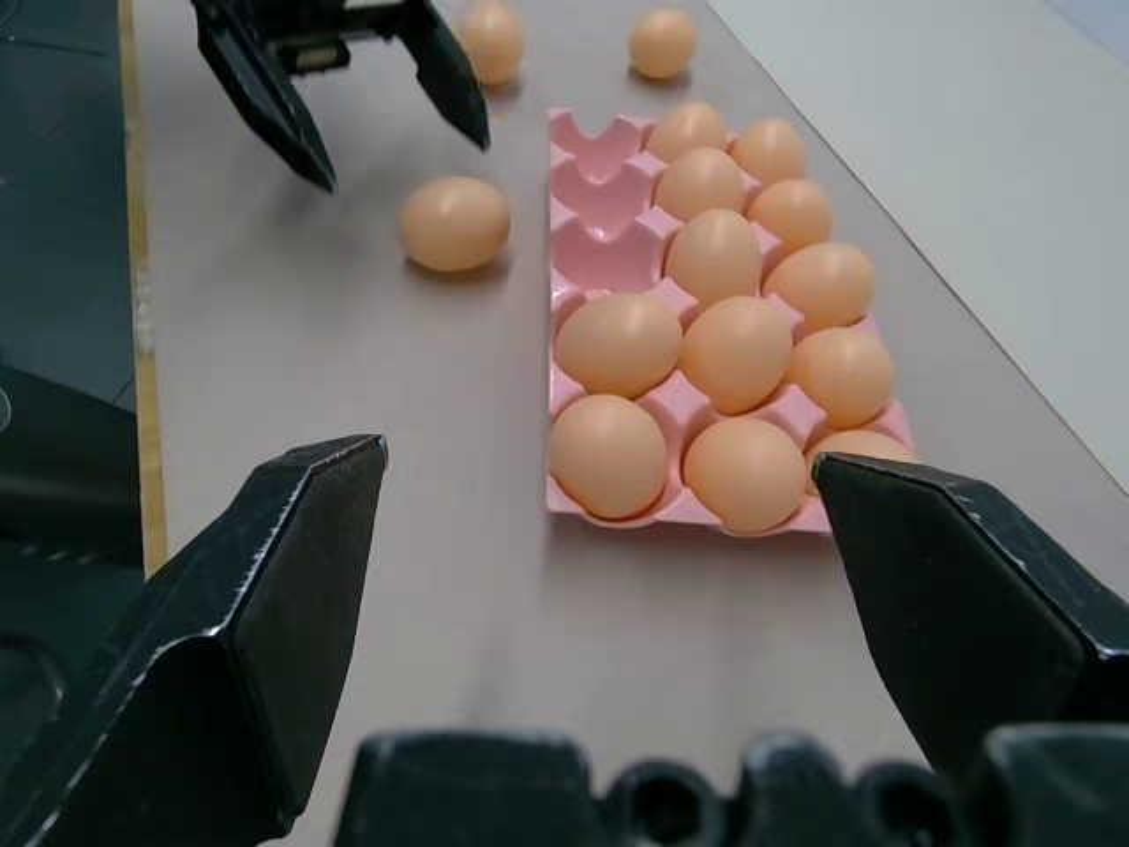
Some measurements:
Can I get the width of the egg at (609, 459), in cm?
Roughly 4.2cm.
